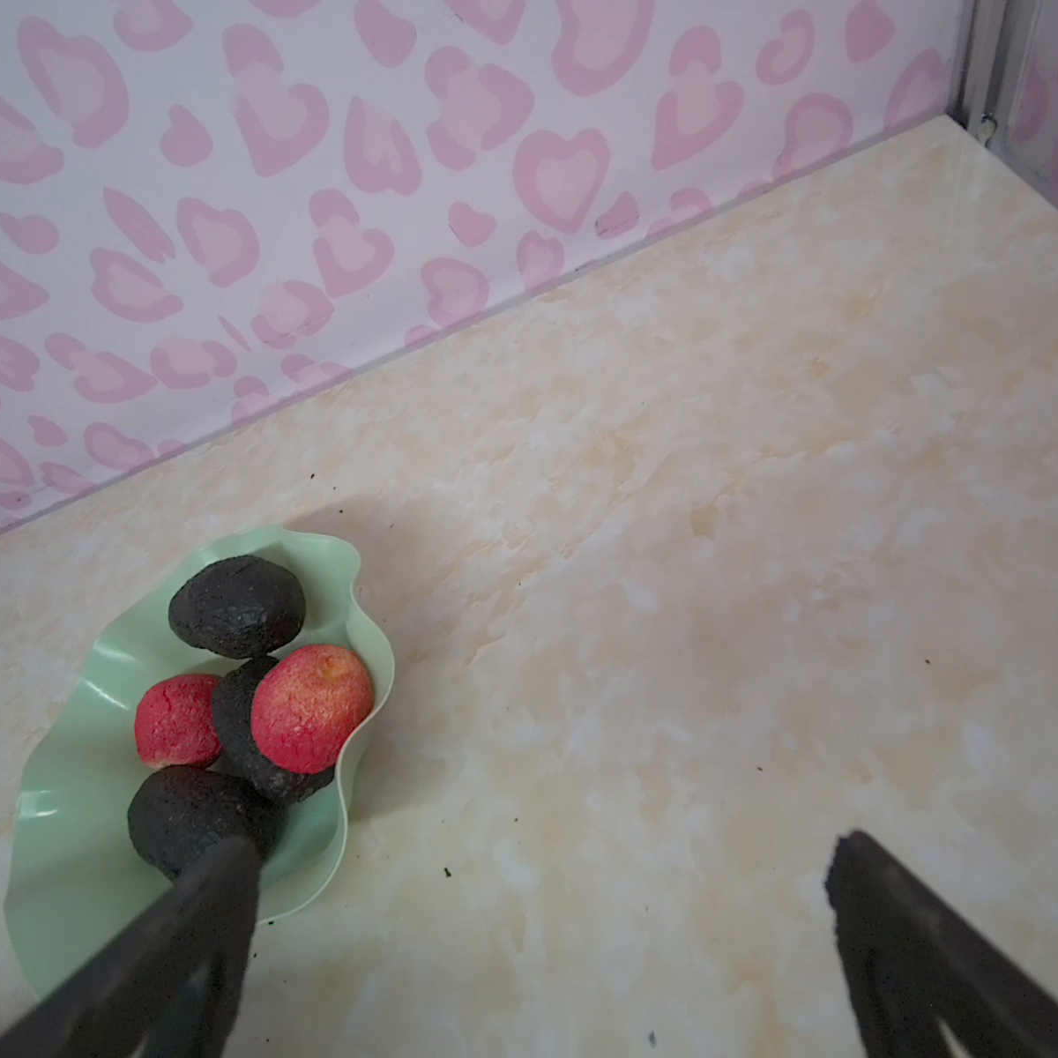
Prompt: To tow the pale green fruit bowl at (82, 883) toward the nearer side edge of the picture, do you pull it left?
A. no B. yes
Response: B

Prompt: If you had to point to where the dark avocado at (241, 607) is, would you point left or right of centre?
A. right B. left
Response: B

